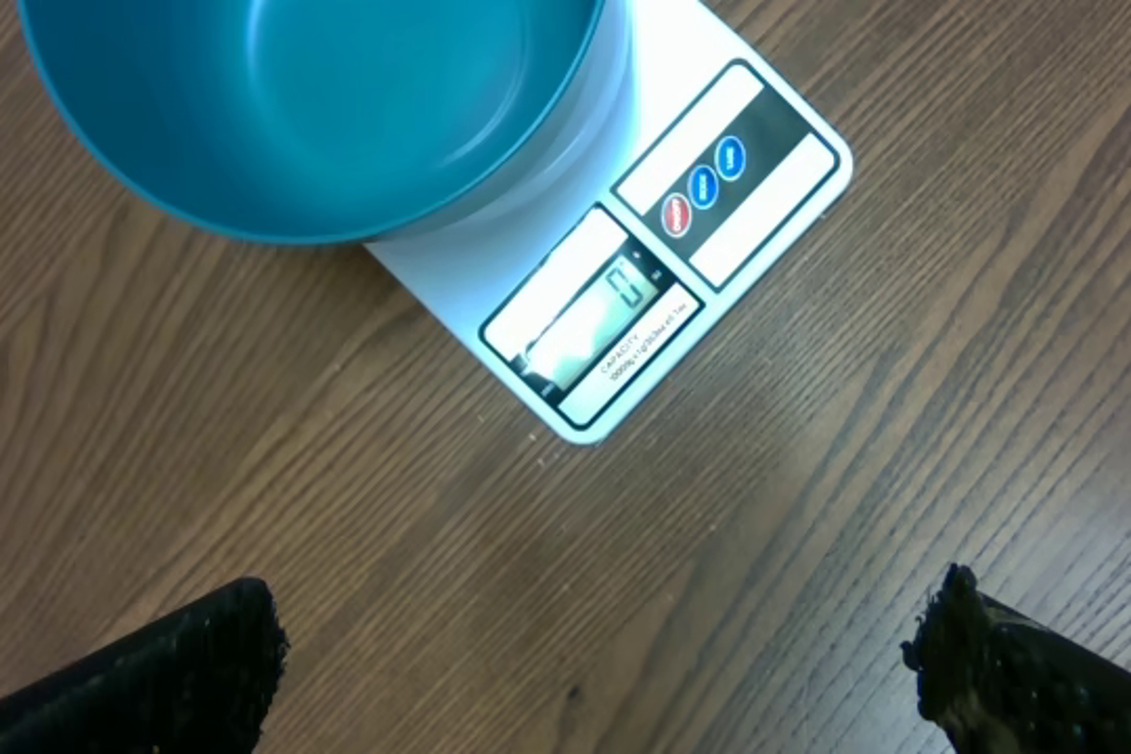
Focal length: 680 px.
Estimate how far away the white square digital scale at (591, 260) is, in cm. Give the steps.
Actual span: about 15.2 cm
Edge pixels: (476, 353), (763, 59)
Span in pixels = sqrt((763 - 476)^2 + (353 - 59)^2) = 411 px
Depth = focal length * actual span / span in pixels = 680 * 15.2 / 411 = 25.1 cm
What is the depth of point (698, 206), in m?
0.25
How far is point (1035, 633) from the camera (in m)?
0.08
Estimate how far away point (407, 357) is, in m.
0.28
